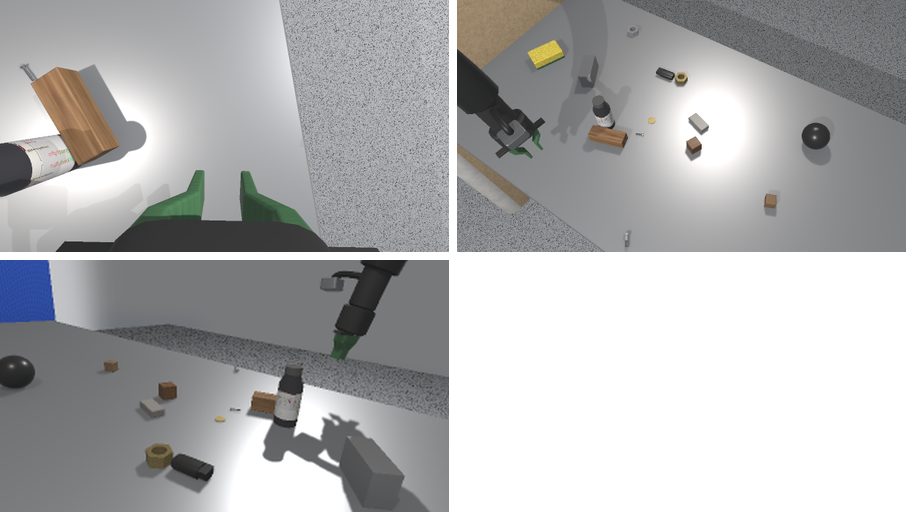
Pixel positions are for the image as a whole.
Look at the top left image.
* **Tool tip up/down in camera frame to the block:** up
* **fingertip offset to the bolt:** left: 21.7 cm / up: 6.4 cm / forward: 12.9 cm
* **gripper advance needed to reach the bottle:** 5.0 cm
* **L/R of the bottle w.r.t. gripper:** left
* **the block lateral side vs the fingertips:** left
